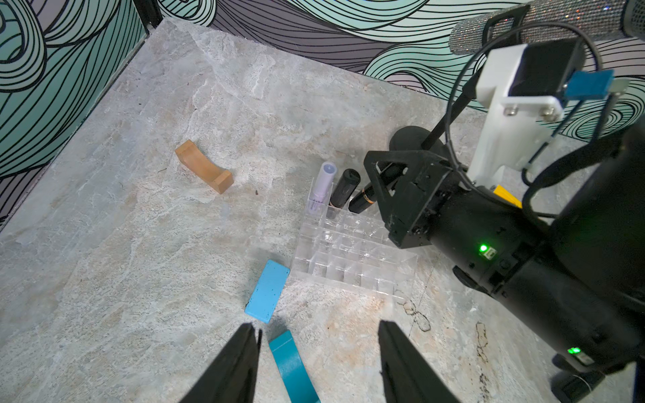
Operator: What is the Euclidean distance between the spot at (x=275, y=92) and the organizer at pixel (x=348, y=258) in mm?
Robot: They're about 303 millimeters apart.
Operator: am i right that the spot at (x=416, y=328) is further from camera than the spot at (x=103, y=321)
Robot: yes
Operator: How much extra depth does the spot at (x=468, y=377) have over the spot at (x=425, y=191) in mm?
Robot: Depth difference is 106 millimeters.
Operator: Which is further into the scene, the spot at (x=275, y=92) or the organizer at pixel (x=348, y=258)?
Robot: the spot at (x=275, y=92)
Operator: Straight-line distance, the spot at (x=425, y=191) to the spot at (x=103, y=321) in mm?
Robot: I'd say 328 millimeters.
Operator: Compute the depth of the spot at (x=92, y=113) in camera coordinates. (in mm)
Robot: Its depth is about 321 millimeters.
